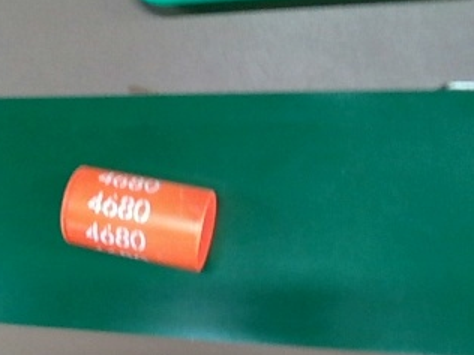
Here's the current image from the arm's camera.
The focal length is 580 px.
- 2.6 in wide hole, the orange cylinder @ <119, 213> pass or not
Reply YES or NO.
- YES
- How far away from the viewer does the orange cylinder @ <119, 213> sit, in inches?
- 12.6 in
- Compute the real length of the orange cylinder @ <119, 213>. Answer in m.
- 0.085 m
